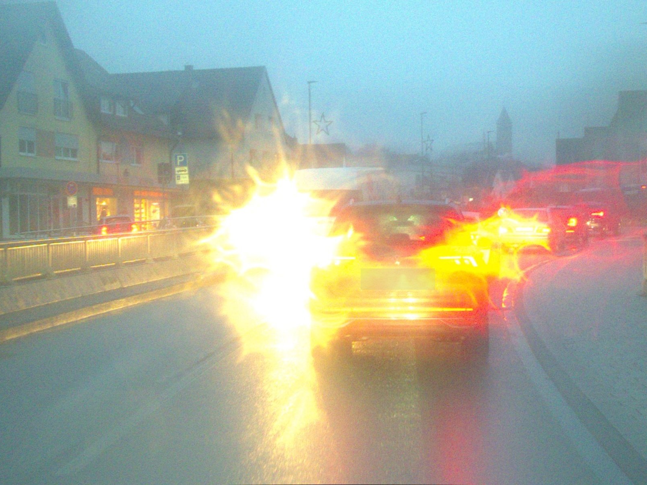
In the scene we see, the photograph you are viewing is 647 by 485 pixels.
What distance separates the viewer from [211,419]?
10.5 meters

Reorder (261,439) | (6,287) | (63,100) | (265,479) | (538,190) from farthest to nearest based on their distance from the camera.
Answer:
(63,100), (538,190), (6,287), (261,439), (265,479)

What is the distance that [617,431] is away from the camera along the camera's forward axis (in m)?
9.57

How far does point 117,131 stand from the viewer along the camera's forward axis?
7898 cm

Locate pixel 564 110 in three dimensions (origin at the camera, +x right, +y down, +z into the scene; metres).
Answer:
(3.98, -2.16, 22.78)

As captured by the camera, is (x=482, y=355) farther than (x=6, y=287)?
No

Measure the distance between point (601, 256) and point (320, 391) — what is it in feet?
37.1

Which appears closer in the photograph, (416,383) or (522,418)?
(522,418)

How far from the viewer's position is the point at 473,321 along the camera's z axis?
42.7ft

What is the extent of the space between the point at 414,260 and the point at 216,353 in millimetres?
3090

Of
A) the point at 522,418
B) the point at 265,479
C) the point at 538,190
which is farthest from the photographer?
the point at 538,190

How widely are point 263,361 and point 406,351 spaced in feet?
6.24

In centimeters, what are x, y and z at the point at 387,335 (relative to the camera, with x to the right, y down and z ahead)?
(60, 87, 1301)

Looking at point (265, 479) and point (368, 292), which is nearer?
point (265, 479)

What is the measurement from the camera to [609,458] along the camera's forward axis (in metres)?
8.74

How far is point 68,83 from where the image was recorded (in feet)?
240

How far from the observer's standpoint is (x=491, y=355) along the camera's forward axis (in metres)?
13.0

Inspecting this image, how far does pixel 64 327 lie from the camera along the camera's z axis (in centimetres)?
1956

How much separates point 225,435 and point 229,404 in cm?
161

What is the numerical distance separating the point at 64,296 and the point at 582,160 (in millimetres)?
8730

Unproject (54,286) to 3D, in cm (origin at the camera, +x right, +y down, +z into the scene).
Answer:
(-425, 70, 2191)

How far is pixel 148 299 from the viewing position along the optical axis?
79.9 feet

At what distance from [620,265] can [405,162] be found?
10.7m
